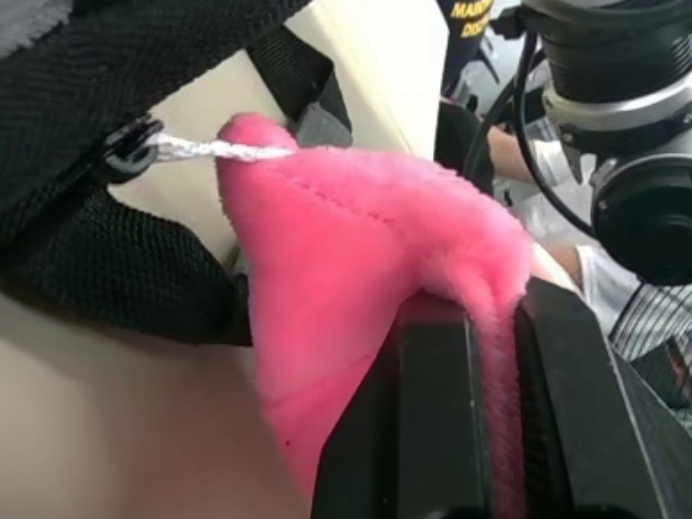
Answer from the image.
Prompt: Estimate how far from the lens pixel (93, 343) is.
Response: 4.7 inches

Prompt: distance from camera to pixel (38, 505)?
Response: 4.0 inches

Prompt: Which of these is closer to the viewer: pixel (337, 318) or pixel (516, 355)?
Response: Pixel (516, 355)

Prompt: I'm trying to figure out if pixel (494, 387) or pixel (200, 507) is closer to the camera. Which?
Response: Pixel (494, 387)

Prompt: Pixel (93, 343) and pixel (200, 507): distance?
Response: 1.3 inches

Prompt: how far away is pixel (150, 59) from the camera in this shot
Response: 2.9 inches

